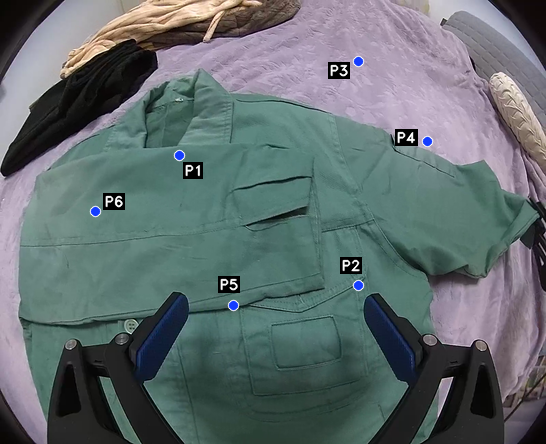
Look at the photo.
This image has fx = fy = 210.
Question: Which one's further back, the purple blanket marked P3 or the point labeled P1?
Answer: the purple blanket marked P3

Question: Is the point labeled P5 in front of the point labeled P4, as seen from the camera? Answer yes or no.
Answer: yes

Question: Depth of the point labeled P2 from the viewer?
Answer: 17.0 cm

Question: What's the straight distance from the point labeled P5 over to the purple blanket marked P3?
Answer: 50.0 cm

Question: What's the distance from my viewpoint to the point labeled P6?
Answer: 16.6 cm

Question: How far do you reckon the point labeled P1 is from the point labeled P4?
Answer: 36.6 cm

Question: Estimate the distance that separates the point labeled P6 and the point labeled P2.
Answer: 27.5 cm

